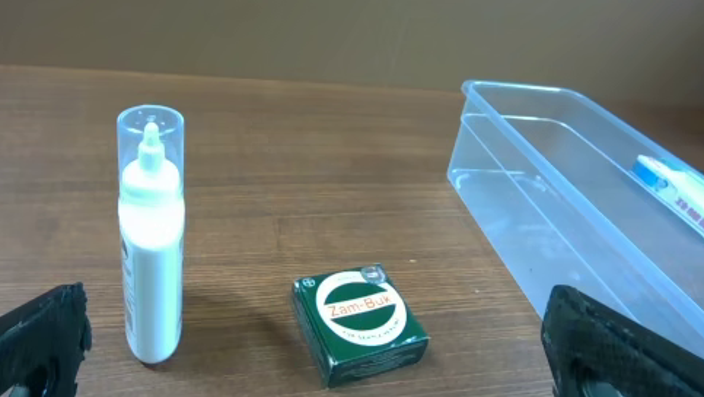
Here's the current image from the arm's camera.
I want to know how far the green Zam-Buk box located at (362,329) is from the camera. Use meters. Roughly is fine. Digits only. 0.27
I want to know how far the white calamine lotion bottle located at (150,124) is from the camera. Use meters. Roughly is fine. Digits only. 0.21
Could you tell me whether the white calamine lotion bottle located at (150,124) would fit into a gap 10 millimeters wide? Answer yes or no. no
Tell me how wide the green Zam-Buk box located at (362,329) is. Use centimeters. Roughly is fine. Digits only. 7
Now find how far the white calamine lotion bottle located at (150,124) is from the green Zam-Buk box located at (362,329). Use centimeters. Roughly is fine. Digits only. 16
